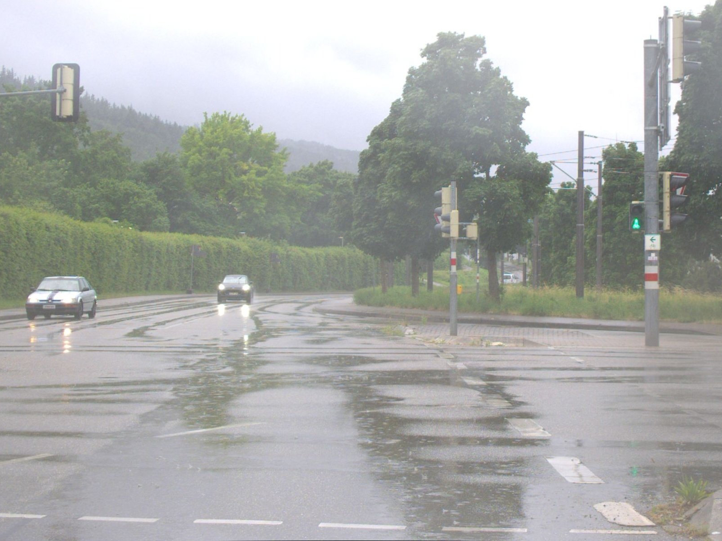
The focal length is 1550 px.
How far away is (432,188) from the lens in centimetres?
5223

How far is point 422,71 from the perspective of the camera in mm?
53716

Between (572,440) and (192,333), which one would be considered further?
(192,333)

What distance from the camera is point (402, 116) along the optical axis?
64119 millimetres

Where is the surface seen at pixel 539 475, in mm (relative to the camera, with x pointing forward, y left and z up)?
(11136, -1288, -1465)

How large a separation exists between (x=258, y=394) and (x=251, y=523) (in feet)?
28.3

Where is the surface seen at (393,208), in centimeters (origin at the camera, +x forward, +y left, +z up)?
(6248, -133, 252)

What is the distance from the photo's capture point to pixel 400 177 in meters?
54.2

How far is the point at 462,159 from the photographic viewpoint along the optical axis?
51.1 metres

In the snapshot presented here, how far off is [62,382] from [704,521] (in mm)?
12033

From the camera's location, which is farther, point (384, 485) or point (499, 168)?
point (499, 168)

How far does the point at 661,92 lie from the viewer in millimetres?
30619

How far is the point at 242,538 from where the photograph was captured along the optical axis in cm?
850

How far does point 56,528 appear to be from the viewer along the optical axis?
900cm

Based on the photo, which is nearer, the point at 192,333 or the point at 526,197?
the point at 192,333

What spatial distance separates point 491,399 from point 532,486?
22.6ft

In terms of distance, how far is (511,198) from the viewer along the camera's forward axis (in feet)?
168

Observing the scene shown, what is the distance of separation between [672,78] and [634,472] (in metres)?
21.5

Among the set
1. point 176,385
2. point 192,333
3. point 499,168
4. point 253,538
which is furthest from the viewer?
point 499,168

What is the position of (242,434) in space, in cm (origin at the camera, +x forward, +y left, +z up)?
(1352, 104, -143)

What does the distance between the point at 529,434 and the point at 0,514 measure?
5874 mm

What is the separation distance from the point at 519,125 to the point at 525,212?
9.69 feet

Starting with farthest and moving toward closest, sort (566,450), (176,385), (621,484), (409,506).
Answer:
1. (176,385)
2. (566,450)
3. (621,484)
4. (409,506)
